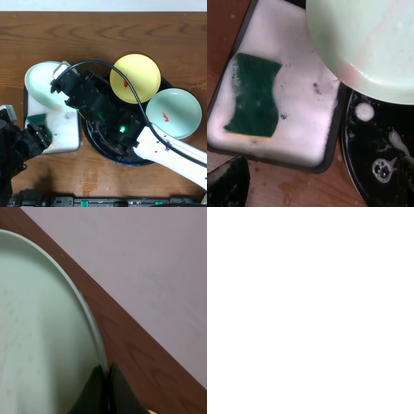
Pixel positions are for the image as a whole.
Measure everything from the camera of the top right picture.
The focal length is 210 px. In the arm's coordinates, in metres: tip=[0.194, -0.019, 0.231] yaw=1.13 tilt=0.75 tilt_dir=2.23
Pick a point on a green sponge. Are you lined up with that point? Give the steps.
Green sponge: pixel (255, 93)
Spot straight below the gripper: (263, 144)
Offset right in the image ≈ -0.018 m
Offset up in the image ≈ 0.071 m
Image right, in the arm's axes = (cos(yaw), sin(yaw)) = (cos(1.13), sin(1.13)) = (0.427, 0.904)
Image up, in the arm's axes = (-sin(yaw), cos(yaw)) = (-0.904, 0.427)
Move = offset right * image right + offset up * image up = -0.018 * (0.427, 0.904) + 0.071 * (-0.904, 0.427) = (-0.072, 0.014) m
Target = tip + move = (0.194, -0.019) + (-0.072, 0.014) = (0.122, -0.005) m
Distance to move = sqrt((-0.072)^2 + 0.014^2) = 0.073 m
Lined up (within 0.02 m)? 0.073 >= 0.02, so no
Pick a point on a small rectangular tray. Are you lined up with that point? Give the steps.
Small rectangular tray: pixel (215, 137)
Spot straight below the gripper: (263, 144)
Offset right in the image ≈ -0.065 m
Offset up in the image ≈ 0.009 m
Image right, in the arm's axes = (cos(yaw), sin(yaw)) = (cos(1.13), sin(1.13)) = (0.427, 0.904)
Image up, in the arm's axes = (-sin(yaw), cos(yaw)) = (-0.904, 0.427)
Move = offset right * image right + offset up * image up = -0.065 * (0.427, 0.904) + 0.009 * (-0.904, 0.427) = (-0.036, -0.055) m
Target = tip + move = (0.194, -0.019) + (-0.036, -0.055) = (0.158, -0.074) m
Distance to move = sqrt((-0.036)^2 + (-0.055)^2) = 0.066 m
Lined up (within 0.02 m)? 0.066 >= 0.02, so no
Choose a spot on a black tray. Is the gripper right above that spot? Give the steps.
Black tray: pixel (373, 144)
Spot straight below the gripper: (263, 144)
Offset right in the image ≈ 0.200 m
Offset up in the image ≈ -0.004 m
Image right, in the arm's axes = (cos(yaw), sin(yaw)) = (cos(1.13), sin(1.13)) = (0.427, 0.904)
Image up, in the arm's axes = (-sin(yaw), cos(yaw)) = (-0.904, 0.427)
Move = offset right * image right + offset up * image up = 0.200 * (0.427, 0.904) + (-0.004) * (-0.904, 0.427) = (0.089, 0.179) m
Target = tip + move = (0.194, -0.019) + (0.089, 0.179) = (0.283, 0.160) m
Distance to move = sqrt(0.089^2 + 0.179^2) = 0.200 m
Lined up (within 0.02 m)? 0.200 >= 0.02, so no
